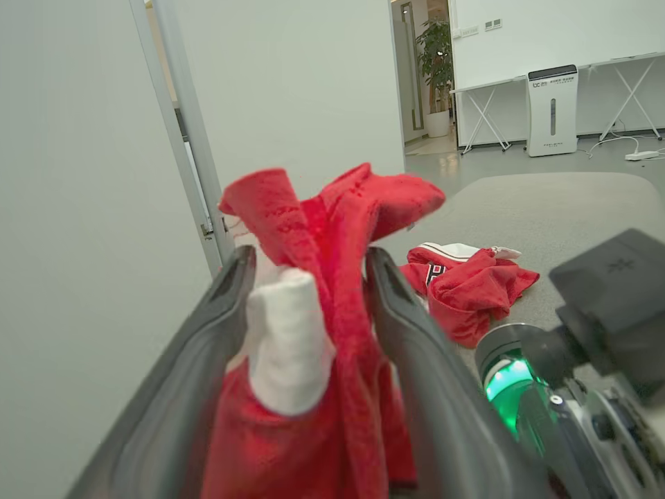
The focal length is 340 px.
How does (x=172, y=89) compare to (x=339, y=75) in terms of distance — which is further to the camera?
(x=339, y=75)

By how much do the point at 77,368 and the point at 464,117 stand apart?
11.799ft

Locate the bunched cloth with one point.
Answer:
(341, 229)

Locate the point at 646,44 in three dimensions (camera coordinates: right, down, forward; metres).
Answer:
(2.031, -1.321, 2.211)

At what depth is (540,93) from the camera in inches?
94.21

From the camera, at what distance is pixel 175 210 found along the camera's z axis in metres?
0.622

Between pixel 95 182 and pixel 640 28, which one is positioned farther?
pixel 640 28

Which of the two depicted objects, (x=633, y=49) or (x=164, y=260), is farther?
(x=633, y=49)

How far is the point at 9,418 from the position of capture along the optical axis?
431mm

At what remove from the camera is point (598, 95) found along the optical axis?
249.4 cm

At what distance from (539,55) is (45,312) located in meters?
3.360

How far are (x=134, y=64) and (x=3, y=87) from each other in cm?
19.7

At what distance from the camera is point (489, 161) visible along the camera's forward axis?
117.54 inches

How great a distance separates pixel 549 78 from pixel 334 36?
2.073 m

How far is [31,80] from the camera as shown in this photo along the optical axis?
41.5 cm

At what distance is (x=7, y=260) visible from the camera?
16.46 inches

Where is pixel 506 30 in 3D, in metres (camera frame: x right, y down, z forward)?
(1.387, -1.744, 2.729)

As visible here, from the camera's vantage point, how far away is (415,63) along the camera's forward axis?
4.176 m
